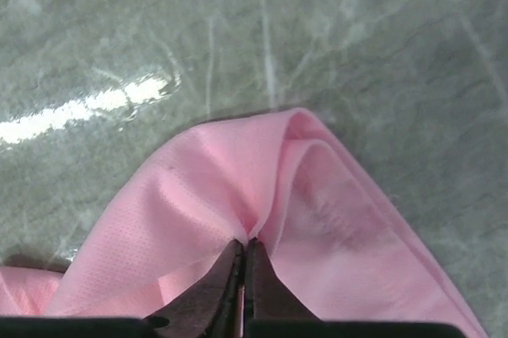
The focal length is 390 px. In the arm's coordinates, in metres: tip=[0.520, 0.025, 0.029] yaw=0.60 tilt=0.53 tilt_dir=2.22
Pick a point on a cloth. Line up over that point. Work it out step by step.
Cloth: at (270, 177)
Spot straight below the gripper: (248, 238)
Gap right in the image ≈ 0.009 m
Gap up in the image ≈ 0.029 m
Image right, in the arm's axes = (cos(yaw), sin(yaw)) = (cos(0.60), sin(0.60)) = (0.825, 0.565)
Image up, in the arm's axes = (-sin(yaw), cos(yaw)) = (-0.565, 0.825)
Move = gap right × image right + gap up × image up = 0.009 × (0.825, 0.565) + 0.029 × (-0.565, 0.825) = (-0.009, 0.029) m
Goal = tip + move = (0.520, 0.025) + (-0.009, 0.029) = (0.511, 0.054) m
Length of the move = √((-0.009)² + 0.029²) = 0.030 m
Already lined up (within 0.02 m)? 0.030 ≥ 0.02, so no
